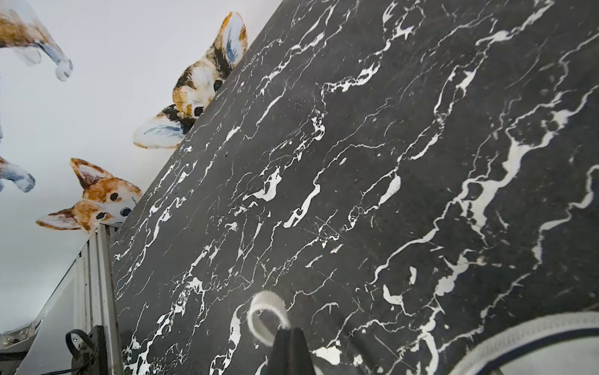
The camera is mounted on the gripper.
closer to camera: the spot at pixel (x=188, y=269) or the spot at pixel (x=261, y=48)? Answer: The spot at pixel (x=188, y=269).
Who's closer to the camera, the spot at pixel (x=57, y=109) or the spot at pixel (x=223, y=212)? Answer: The nearer one is the spot at pixel (x=223, y=212).
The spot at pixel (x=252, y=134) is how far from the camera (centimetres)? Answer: 33.9 centimeters, roughly.
